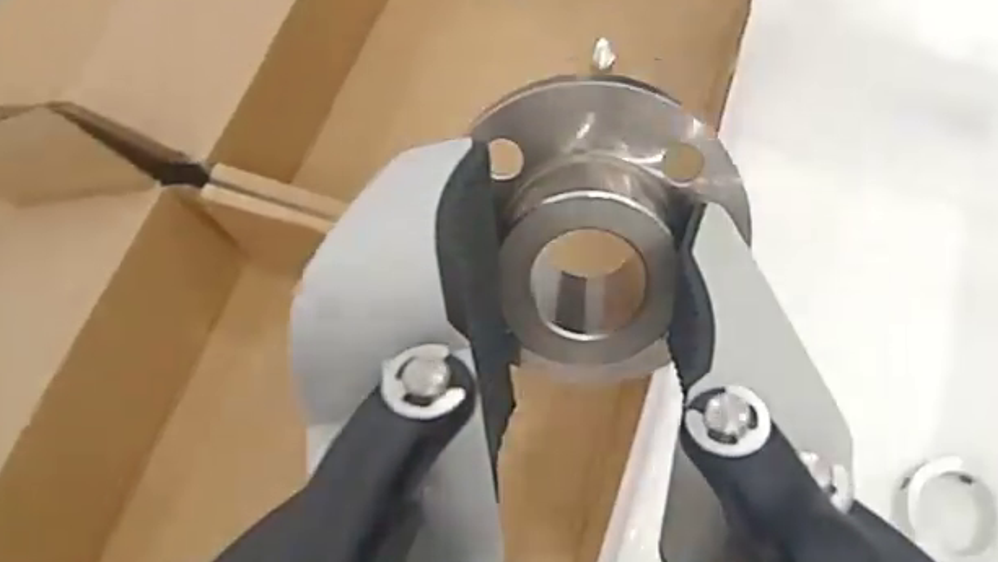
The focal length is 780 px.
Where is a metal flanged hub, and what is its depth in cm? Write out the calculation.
Pixel: (606, 171)
Endpoints: (594, 77), (645, 371)
Size in pixels = sqrt((645 - 594)^2 + (371 - 77)^2) = 298 px
True size: about 5.0 cm
Distance = focal length * true size / size in pixels = 780 * 5.0 / 298 = 13.1 cm
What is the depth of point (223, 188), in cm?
34.4
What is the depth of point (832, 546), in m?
0.076
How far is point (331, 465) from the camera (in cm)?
8.2
